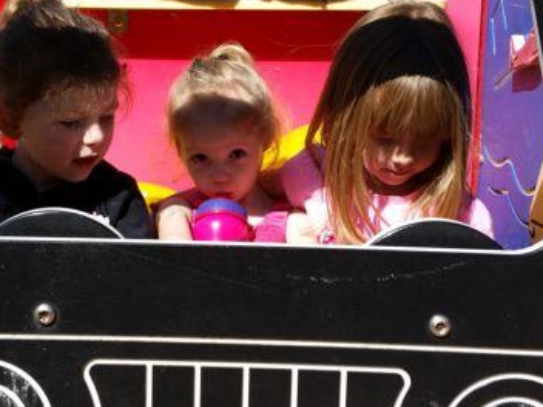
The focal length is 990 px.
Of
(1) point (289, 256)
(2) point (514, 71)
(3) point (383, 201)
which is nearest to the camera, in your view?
(1) point (289, 256)

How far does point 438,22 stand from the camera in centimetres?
177

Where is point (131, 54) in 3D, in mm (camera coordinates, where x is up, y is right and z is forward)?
(419, -393, 2749)

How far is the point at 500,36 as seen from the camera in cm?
262

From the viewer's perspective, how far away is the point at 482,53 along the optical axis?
2.84m

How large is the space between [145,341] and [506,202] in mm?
1446

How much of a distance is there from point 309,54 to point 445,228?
1.62 m

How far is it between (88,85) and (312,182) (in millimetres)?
504

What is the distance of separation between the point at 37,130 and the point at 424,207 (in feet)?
2.26

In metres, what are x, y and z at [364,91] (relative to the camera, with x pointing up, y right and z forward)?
(0.19, 0.15, 1.64)

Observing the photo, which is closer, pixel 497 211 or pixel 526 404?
pixel 526 404

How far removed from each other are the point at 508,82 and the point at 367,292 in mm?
1426

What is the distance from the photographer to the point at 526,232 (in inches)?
89.8

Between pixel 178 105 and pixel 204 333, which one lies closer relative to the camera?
pixel 204 333

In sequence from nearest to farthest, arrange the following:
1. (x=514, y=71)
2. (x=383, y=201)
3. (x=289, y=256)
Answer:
(x=289, y=256) → (x=383, y=201) → (x=514, y=71)

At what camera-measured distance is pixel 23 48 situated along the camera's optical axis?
1693 mm

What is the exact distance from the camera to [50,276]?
123 centimetres

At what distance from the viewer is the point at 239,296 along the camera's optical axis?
4.07 ft

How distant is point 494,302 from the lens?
125 cm

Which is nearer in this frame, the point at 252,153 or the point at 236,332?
the point at 236,332

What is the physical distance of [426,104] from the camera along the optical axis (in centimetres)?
161

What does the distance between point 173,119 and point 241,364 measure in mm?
846

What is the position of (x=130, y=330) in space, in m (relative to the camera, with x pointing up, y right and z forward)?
(-0.16, -0.18, 1.25)
